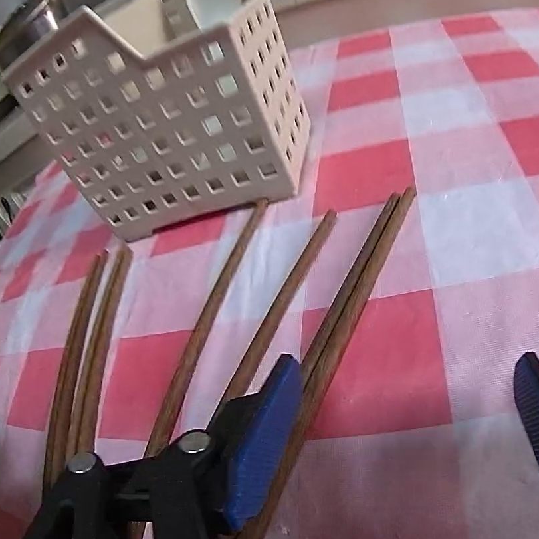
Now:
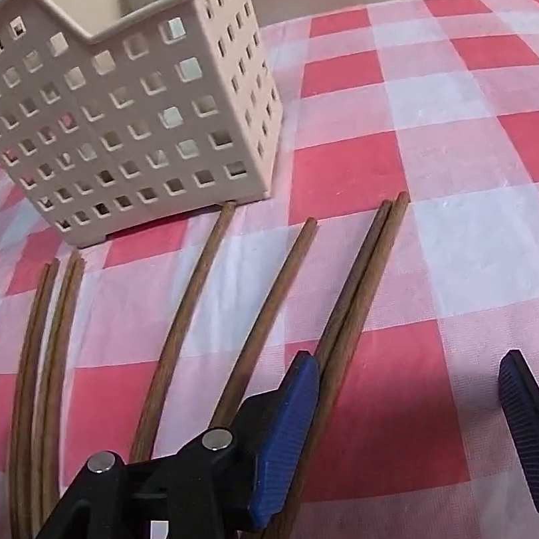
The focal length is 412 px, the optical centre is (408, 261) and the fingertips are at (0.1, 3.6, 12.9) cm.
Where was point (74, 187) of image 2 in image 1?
[126, 185]
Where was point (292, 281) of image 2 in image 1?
[312, 261]
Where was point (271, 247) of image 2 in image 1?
[296, 235]
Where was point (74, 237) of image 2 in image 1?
[124, 231]
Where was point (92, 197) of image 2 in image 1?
[142, 194]
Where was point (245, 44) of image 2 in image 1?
[274, 65]
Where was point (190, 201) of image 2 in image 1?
[228, 198]
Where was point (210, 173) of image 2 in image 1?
[245, 173]
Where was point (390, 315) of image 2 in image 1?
[392, 286]
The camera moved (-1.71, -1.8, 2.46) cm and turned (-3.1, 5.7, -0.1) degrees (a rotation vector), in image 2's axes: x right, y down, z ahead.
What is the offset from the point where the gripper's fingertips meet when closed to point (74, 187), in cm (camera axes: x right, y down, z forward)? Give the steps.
In image 1: (126, 185)
Lens distortion: large, but it mostly cancels out here
With the camera's turn undone = (126, 185) rotated by (3.1, -5.7, 0.1) degrees = (57, 154)
Parallax in y = 154 - 187 = -33 px
Pixels from centre = 154 - 261 = -107 px
Depth = (focal length * move down - pixels from centre * move ahead) / parallax = (412 * (-1.8) - (-107) * 2.46) / (-33) = (-741.6 - (-263.22)) / (-33) = -478.38 / (-33) = 14.5 cm
Right of the camera: about -15.8 cm
Down from the camera: about -3.5 cm
Offset = (right, down, depth) - fingertips = (-15.8, -3.5, 14.5) - (0.1, 3.6, 12.9) = (-15.9, -7.1, 1.6) cm
Is that point where the fingertips would close? no
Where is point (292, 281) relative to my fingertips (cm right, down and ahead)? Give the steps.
In image 1: (312, 261)
Lens distortion: small
With the camera's turn undone = (312, 261) rotated by (3.1, -5.7, 0.1) degrees = (267, 238)
Parallax in y = 238 - 281 = -43 px
Pixels from centre = 238 - 261 = -23 px
Depth = (focal length * move down - pixels from centre * move ahead) / parallax = (412 * (-1.8) - (-23) * 2.46) / (-43) = (-741.6 - (-56.58)) / (-43) = -685.02 / (-43) = 15.9 cm
Right of the camera = (x - centre x) * depth / focal length = (292 - 408) * 15.9 / 412 = -4.5 cm
Down from the camera = (y - centre y) * depth / focal length = (281 - 261) * 15.9 / 412 = 0.8 cm
Offset = (right, down, depth) - fingertips = (-4.5, 0.8, 15.9) - (0.1, 3.6, 12.9) = (-4.6, -2.8, 3.0) cm
Is that point where the fingertips would close? no
